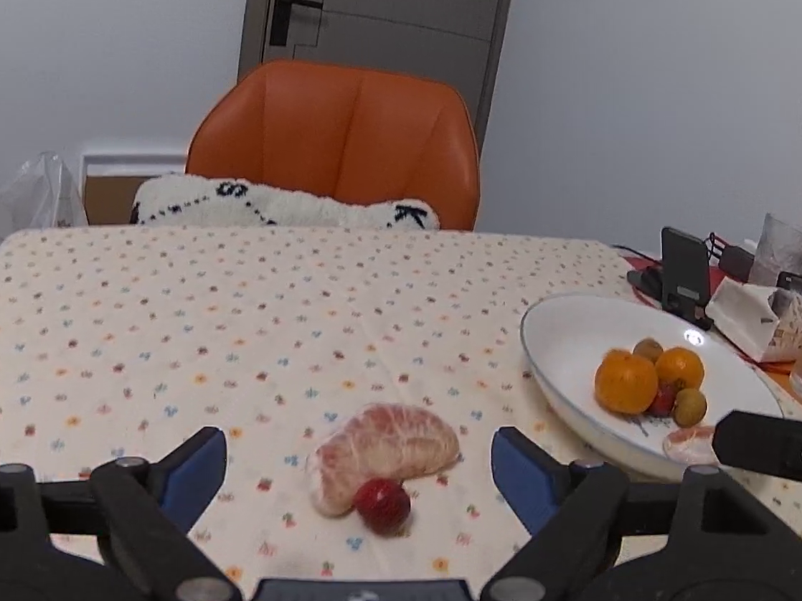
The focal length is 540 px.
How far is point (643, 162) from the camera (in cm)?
113.6
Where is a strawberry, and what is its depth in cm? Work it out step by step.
Location: (381, 506)
Opposite edges: (362, 521), (405, 491)
Span in the image = √((405 − 362)² + (521 − 491)²) = 52 px
True span ≈ 2.3 cm
Distance from the camera = focal length × true span / span in the image = 540 × 2.3 / 52 = 23.9 cm
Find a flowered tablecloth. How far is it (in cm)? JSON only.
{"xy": [151, 331], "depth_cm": 33.9}
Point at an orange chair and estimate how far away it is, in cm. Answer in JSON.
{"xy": [337, 138], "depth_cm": 86.3}
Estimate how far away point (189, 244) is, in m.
0.47
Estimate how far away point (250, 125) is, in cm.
83.2
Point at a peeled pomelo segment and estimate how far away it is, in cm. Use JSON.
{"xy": [384, 455], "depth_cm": 25.4}
